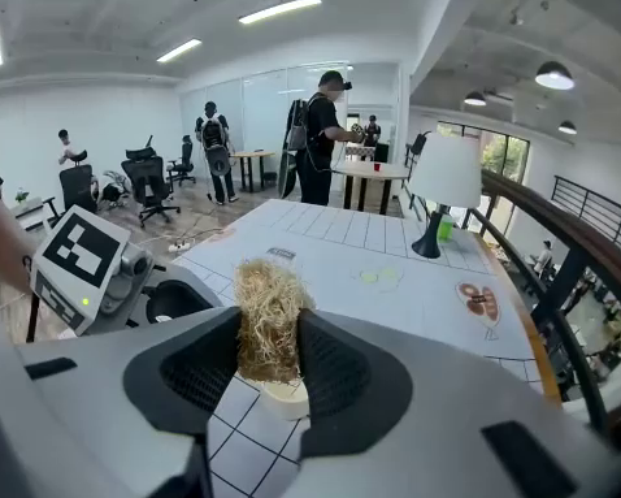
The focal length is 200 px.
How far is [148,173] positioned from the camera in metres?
1.818

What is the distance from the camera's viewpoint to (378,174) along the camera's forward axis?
1.691m

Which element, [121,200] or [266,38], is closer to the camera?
[266,38]

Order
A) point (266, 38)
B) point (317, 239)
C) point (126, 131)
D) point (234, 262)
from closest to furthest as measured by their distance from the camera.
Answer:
point (234, 262) < point (317, 239) < point (266, 38) < point (126, 131)

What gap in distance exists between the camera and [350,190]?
6.742 feet

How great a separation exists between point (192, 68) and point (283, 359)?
19.481ft

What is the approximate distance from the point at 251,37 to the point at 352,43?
2046 millimetres

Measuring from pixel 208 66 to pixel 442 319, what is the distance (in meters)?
5.588

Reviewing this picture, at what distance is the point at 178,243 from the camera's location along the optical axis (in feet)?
6.418

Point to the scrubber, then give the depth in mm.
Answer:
(269,325), 97 mm

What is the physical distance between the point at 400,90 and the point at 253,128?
2.929 meters

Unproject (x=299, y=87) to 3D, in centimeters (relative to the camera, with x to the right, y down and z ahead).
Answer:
(-8.8, -297.8, 294.9)

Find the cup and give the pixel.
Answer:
[283,395]

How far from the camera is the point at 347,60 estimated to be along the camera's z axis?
8.017 feet

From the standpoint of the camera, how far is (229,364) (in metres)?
0.093

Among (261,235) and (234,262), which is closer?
(234,262)

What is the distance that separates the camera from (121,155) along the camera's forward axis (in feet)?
9.321

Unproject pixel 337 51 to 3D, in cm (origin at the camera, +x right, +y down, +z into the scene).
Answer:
(62.7, -326.4, 238.4)

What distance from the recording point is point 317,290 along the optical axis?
0.486 metres
